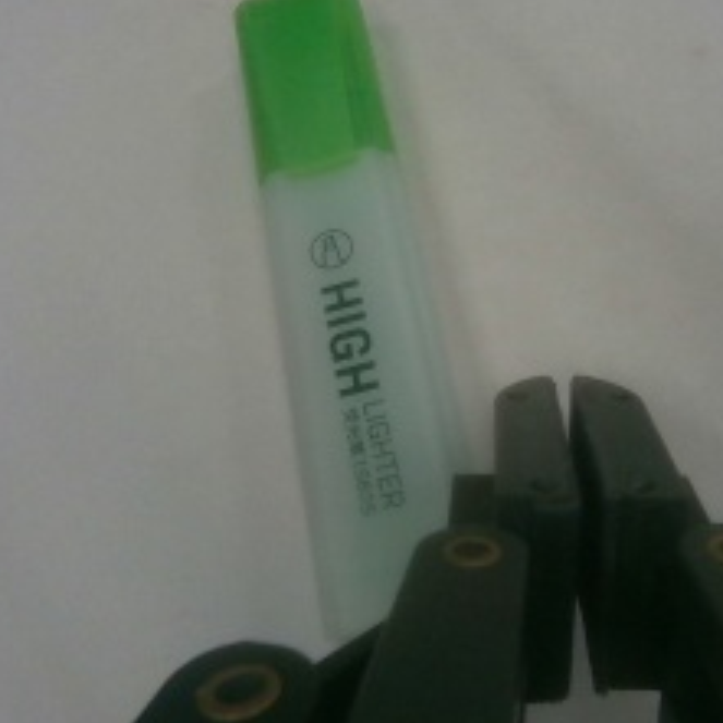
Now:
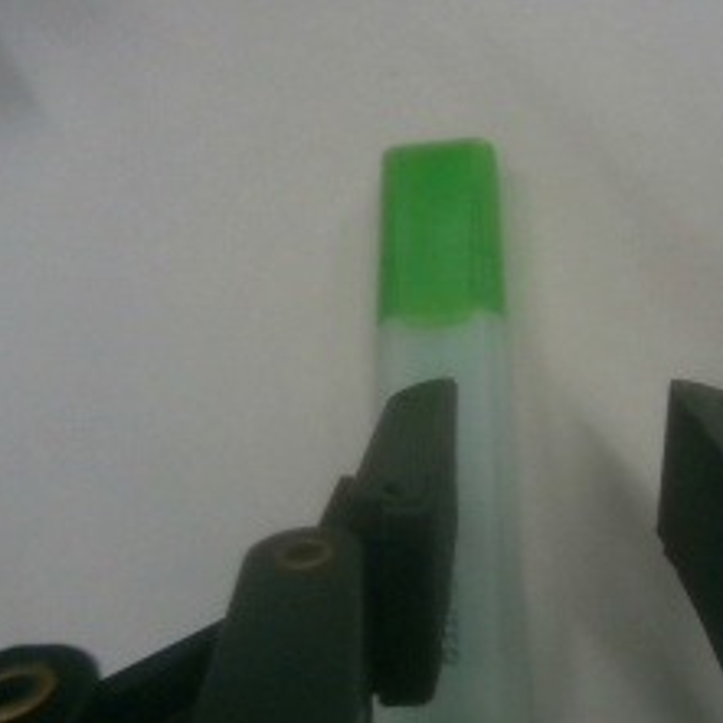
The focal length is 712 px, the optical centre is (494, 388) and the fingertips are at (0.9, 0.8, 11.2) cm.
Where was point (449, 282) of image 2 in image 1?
[328, 127]
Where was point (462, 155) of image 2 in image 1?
out of view
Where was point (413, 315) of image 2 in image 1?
[295, 166]
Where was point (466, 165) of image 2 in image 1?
[326, 7]
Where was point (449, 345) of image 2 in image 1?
[339, 192]
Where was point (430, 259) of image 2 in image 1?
[308, 105]
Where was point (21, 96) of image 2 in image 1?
out of view
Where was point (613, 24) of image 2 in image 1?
out of view
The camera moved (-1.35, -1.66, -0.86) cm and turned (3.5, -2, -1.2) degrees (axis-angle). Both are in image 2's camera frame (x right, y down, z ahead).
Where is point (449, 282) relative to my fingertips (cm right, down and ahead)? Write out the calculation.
Same point in image 1: (328, 127)
Lens distortion: small
Corrected for the turn = (328, 127) rotated by (-3.5, 2, 1.2) degrees = (362, 174)
Parallax in y = 174 - 282 = -108 px
Pixels from centre = 174 - 388 = -214 px
Depth = (focal length * move down - pixels from centre * move ahead) / parallax = (712 * (-1.66) - (-214) * (-0.86)) / (-108) = (-1181.92 - 184.04) / (-108) = -1365.96 / (-108) = 12.6 cm
Right of the camera = (x - centre x) * depth / focal length = (449 - 494) * 12.6 / 712 = -0.8 cm
Down from the camera = (y - centre y) * depth / focal length = (282 - 388) * 12.6 / 712 = -1.9 cm
Offset = (right, down, depth) - fingertips = (-0.8, -1.9, 12.6) - (0.9, 0.8, 11.2) = (-1.7, -2.7, 1.4) cm
Would the fingertips close on that exact spot? no
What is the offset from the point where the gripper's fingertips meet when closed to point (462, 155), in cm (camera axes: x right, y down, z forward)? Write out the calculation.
Same point in image 1: out of view, so can't triangulate
Estimated depth ≈ 13.9 cm
Right of the camera = (x - centre x) * depth / focal length = (462 - 494) * 13.9 / 712 = -0.6 cm
Down from the camera = (y - centre y) * depth / focal length = (155 - 388) * 13.9 / 712 = -4.5 cm
Offset = (right, down, depth) - fingertips = (-0.6, -4.5, 13.9) - (0.9, 0.8, 11.2) = (-1.5, -5.3, 2.7) cm
Would the fingertips close on that exact spot? no
